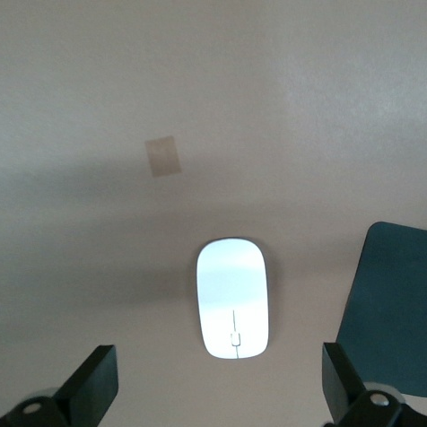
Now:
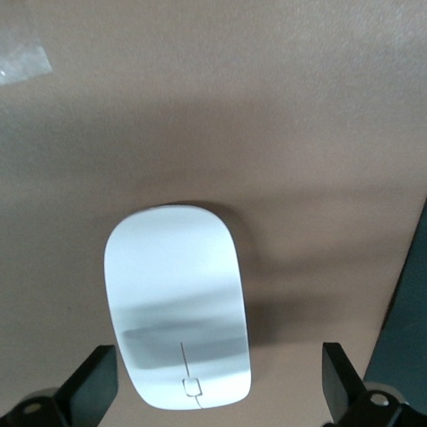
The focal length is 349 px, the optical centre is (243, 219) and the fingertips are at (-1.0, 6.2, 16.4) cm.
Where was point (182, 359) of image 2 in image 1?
[232, 320]
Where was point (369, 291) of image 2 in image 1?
[336, 291]
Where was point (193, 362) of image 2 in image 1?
[238, 323]
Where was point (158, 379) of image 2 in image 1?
[217, 333]
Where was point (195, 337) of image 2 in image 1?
[240, 308]
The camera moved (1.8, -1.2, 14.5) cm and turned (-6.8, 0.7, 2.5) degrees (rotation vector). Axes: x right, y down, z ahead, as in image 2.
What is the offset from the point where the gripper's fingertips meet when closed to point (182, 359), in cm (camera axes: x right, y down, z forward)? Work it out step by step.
Same point in image 1: (232, 320)
Lens distortion: small
Without the rotation = (232, 320) rotated by (6.8, -0.7, -2.5) degrees = (231, 277)
Parallax in y = 277 - 359 = -82 px
Pixels from centre = 277 - 219 = 58 px
Depth = (focal length × move down - pixels from centre × move ahead) / parallax = (349 × (-1.2) - 58 × 14.5) / (-82) = (-418.8 - 841) / (-82) = -1259.8 / (-82) = 15.4 cm
Right of the camera = (x - centre x) × depth / focal length = (182 - 243) × 15.4 / 349 = -2.7 cm
Down from the camera = (y - centre y) × depth / focal length = (359 - 219) × 15.4 / 349 = 6.2 cm
Offset = (right, down, depth) - fingertips = (-2.7, 6.2, 15.4) - (-1.0, 6.2, 16.4) = (-1.7, 0.0, -1.0) cm
Is that point where the fingertips would close? yes
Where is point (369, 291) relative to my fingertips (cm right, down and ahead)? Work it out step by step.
Same point in image 1: (336, 291)
Lens distortion: small
Without the rotation = (336, 291) rotated by (6.8, -0.7, -2.5) degrees = (332, 245)
Parallax in y = 245 - 291 = -46 px
Pixels from centre = 245 - 219 = 26 px
Depth = (focal length × move down - pixels from centre × move ahead) / parallax = (349 × (-1.2) - 26 × 14.5) / (-46) = (-418.8 - 377) / (-46) = -795.8 / (-46) = 17.3 cm
Right of the camera = (x - centre x) × depth / focal length = (369 - 243) × 17.3 / 349 = 6.2 cm
Down from the camera = (y - centre y) × depth / focal length = (291 - 219) × 17.3 / 349 = 3.6 cm
Offset = (right, down, depth) - fingertips = (6.2, 3.6, 17.3) - (-1.0, 6.2, 16.4) = (7.2, -2.6, 0.9) cm
Is that point where the fingertips would close? no
